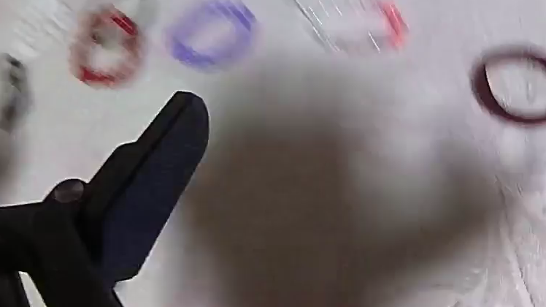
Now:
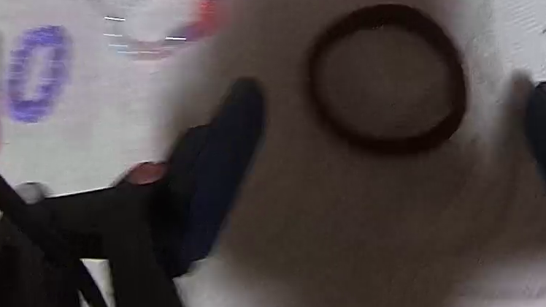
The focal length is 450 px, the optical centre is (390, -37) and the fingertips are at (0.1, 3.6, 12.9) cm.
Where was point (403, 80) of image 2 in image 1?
[532, 91]
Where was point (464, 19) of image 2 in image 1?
out of view
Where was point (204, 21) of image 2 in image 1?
[394, 36]
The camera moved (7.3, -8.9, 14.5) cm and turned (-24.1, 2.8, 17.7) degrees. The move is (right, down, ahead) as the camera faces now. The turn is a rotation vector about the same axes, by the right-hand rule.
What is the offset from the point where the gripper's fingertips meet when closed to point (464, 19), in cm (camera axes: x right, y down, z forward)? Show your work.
In image 1: out of view, so can't triangulate
Estimated depth ≈ 13.7 cm
Right of the camera = (x − centre x) × depth ÷ focal length = (464 − 390) × 13.7 ÷ 450 = 2.3 cm
Down from the camera = (y − centre y) × depth ÷ focal length = (19 − (-37)) × 13.7 ÷ 450 = 1.7 cm
Offset = (right, down, depth) − fingertips = (2.3, 1.7, 13.7) − (0.1, 3.6, 12.9) = (2.2, -1.9, 0.8) cm
Between the fingers? maybe
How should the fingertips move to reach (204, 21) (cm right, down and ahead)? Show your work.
In image 1: (394, 36)
Lens distortion: too large to triangulate
Estimated depth ≈ 16.3 cm
Right of the camera ≈ -7.2 cm
Down from the camera ≈ 2.3 cm
Offset = (right, down, depth) − fingertips = (-7.2, 2.3, 16.3) − (0.1, 3.6, 12.9) = (-7.3, -1.3, 3.4) cm
Between the fingers? no
